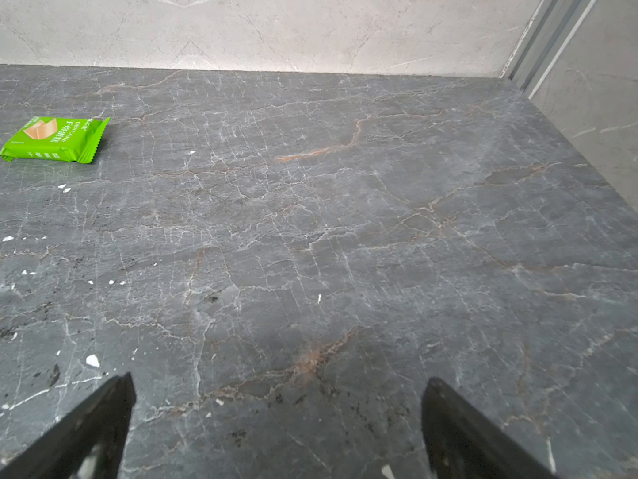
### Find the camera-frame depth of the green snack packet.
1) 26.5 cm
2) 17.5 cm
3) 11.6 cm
1

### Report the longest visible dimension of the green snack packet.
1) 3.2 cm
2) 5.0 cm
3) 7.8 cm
3

